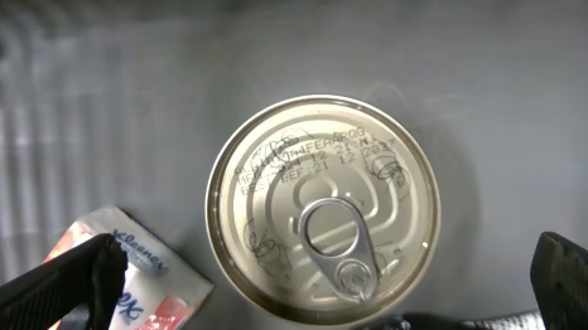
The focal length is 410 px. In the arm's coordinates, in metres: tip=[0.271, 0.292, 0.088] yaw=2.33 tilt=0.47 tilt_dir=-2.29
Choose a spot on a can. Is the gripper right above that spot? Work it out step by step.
Can: pixel (323, 199)
Where the gripper would land: (330, 216)
Offset right in the image: about -0.003 m
Offset up in the image: about 0.006 m
Image right, in the arm's axes = (cos(yaw), sin(yaw)) = (cos(2.33), sin(2.33)) = (-0.688, 0.725)
Image up, in the arm's axes = (-sin(yaw), cos(yaw)) = (-0.725, -0.688)
Move = offset right * image right + offset up * image up = -0.003 * (-0.688, 0.725) + 0.006 * (-0.725, -0.688) = (-0.002, -0.006) m
Goal = tip + move = (0.271, 0.292) + (-0.002, -0.006) = (0.269, 0.286) m
Distance to move = sqrt((-0.002)^2 + (-0.006)^2) = 0.006 m
Lined up (within 0.02 m)? 0.006 < 0.02, so yes
